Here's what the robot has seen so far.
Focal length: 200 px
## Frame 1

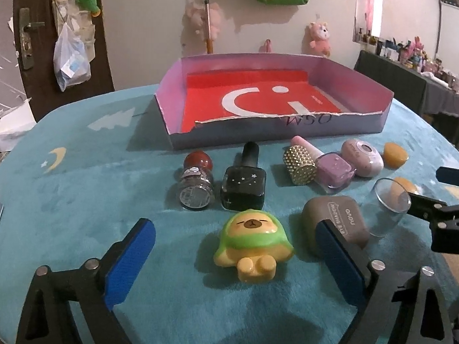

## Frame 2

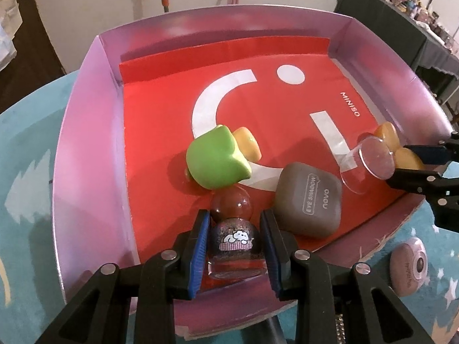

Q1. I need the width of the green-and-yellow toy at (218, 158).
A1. About 0.05 metres.

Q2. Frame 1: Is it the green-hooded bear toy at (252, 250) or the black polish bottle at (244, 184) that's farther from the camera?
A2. The black polish bottle.

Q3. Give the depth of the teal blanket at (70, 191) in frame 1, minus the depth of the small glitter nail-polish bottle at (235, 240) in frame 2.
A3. 0.08 metres.

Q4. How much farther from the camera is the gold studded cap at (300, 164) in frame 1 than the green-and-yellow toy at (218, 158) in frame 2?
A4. 0.05 metres.

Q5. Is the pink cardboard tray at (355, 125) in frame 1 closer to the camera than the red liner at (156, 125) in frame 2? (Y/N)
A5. N.

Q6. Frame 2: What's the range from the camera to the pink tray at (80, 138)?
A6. About 0.10 metres.

